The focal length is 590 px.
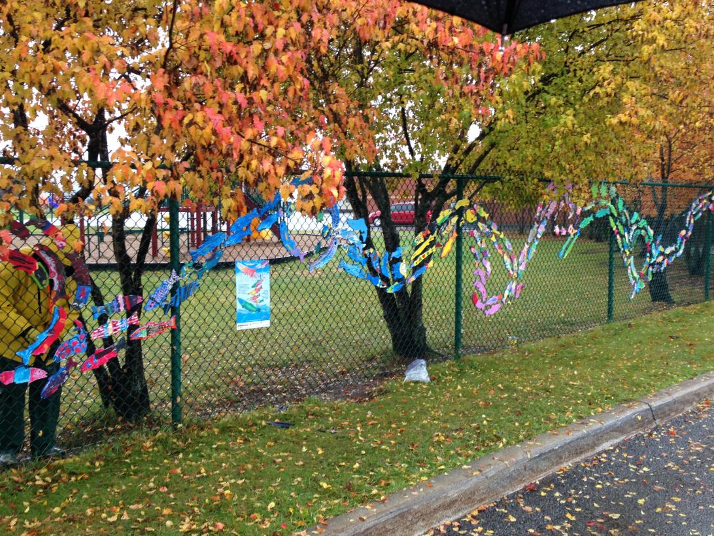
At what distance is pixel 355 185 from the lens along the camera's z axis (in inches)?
257

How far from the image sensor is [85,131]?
4549mm

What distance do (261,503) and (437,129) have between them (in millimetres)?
3817

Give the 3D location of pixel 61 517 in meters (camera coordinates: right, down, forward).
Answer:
(-1.65, 1.39, 3.34)

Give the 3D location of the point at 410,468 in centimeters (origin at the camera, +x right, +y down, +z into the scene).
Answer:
(37, 136, 400)

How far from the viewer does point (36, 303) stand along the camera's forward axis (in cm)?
399

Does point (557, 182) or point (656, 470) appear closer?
point (656, 470)

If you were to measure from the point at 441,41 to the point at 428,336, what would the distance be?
4.87 meters

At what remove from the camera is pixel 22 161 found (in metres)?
3.51

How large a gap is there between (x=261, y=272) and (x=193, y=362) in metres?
2.68

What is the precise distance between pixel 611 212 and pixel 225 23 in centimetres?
710

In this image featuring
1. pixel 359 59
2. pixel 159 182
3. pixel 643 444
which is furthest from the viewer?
pixel 359 59

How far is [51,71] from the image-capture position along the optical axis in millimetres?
3285

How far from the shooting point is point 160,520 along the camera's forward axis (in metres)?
3.32

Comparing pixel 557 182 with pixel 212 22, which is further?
pixel 557 182

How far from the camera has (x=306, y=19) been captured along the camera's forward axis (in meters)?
4.44

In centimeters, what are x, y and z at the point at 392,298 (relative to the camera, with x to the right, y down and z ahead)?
(41, 35, 683)

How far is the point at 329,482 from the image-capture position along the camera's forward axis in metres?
3.85

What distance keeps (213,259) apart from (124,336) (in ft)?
2.86

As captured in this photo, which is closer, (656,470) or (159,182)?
(159,182)

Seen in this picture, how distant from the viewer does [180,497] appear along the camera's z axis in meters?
3.61

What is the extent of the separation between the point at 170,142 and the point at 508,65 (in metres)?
2.77

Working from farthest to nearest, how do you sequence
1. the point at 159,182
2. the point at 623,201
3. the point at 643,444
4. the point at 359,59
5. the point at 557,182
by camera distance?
the point at 623,201
the point at 557,182
the point at 359,59
the point at 643,444
the point at 159,182
